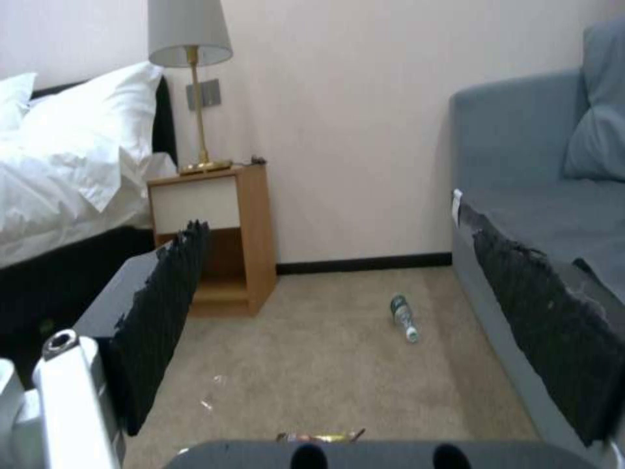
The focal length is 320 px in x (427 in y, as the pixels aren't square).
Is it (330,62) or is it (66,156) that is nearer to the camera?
(66,156)

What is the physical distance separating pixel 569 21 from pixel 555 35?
0.054m

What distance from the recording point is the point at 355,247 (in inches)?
60.13

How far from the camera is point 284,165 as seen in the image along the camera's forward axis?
1.538 m

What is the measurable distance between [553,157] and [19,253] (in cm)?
168.1

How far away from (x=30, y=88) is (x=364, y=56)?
168.0 cm

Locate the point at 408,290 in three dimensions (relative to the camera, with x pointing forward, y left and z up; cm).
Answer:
(129.4, -39.3, -16.9)

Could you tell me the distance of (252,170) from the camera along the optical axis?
1.319 m

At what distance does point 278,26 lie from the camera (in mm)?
1449

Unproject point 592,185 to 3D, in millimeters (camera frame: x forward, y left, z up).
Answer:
(909, -810, 107)

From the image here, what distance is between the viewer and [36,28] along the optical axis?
1.647 m

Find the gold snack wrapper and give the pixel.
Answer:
[334, 438]

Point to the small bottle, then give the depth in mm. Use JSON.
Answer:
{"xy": [403, 316], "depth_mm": 1028}

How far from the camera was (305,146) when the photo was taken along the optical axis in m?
1.508

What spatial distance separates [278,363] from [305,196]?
721mm

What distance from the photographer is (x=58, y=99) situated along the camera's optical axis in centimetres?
150.4

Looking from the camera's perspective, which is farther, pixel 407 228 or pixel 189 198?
pixel 407 228

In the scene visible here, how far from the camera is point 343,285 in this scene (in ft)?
4.673

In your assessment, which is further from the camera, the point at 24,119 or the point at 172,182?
the point at 24,119
